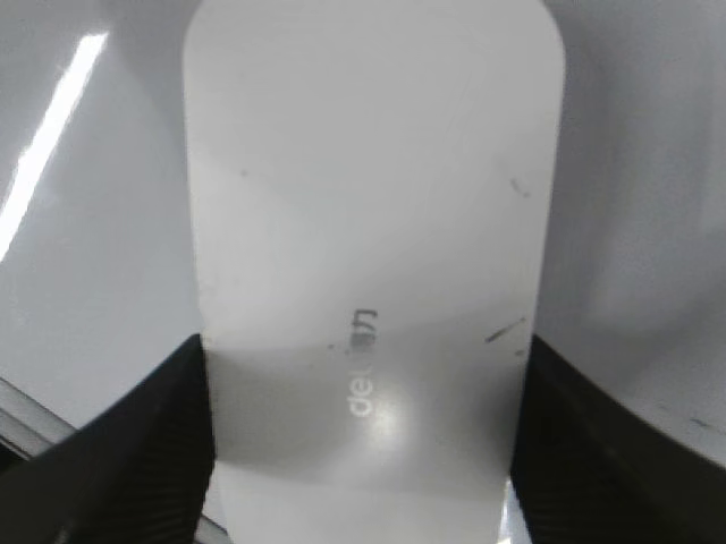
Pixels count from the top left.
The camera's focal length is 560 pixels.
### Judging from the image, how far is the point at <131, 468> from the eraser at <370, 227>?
A straight line from the point at <131, 468> to the eraser at <370, 227> would be 1.9 inches long.

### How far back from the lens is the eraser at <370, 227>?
From the viewpoint of this photo, the eraser at <370, 227> is 3.6 inches away.

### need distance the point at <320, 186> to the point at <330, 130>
The point at <320, 186> and the point at <330, 130> are 0.4 inches apart.

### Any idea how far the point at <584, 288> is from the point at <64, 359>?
The distance of the point at <584, 288> from the point at <64, 359> is about 6.2 inches.

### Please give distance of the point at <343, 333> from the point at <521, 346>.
distance from the point at <343, 333> to the point at <521, 346> is roughly 1.2 inches

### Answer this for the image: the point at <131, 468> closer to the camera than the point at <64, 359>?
yes

